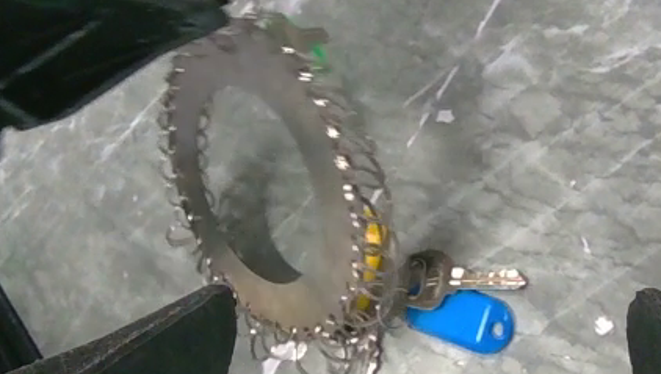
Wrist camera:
From the camera's point of view, how much farther is the surface at 249,182 than the surface at 395,334?
Answer:
76mm
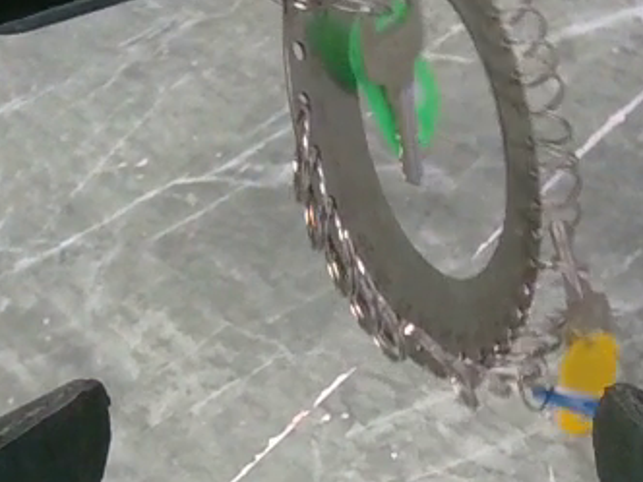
From the camera's point of view, how much farther is the surface at 252,93 than the surface at 210,386?
Answer:
92mm
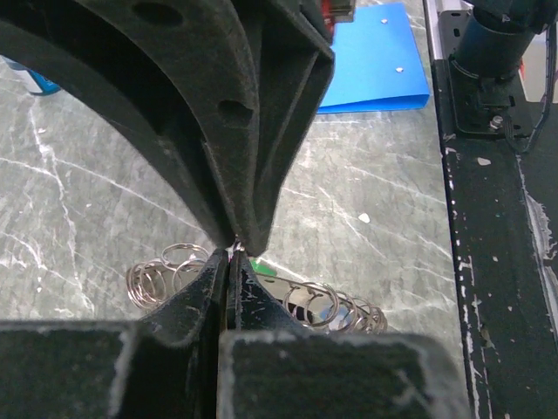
From the camera's point of view, how much farther is the surface at 549,99 than the surface at 296,367?
Answer:
313mm
